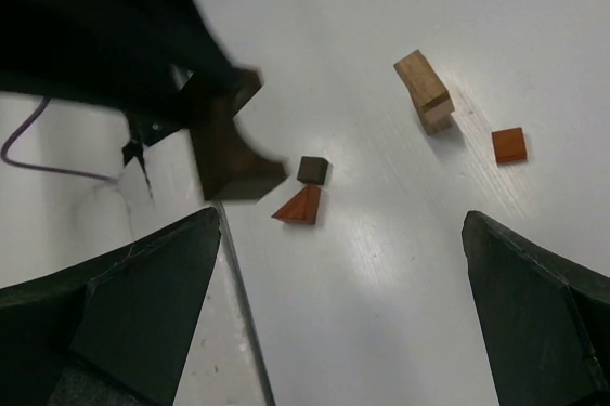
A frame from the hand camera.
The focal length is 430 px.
If this camera image were flipped horizontally once, which side of the reddish-brown cube at pixel (509,141) would the dark block at pixel (314,167) be on: left or right?
=> Right.
After a horizontal flip of the image, would the dark block at pixel (314,167) sit on the right side of the reddish-brown cube at pixel (509,141)?
=> Yes.
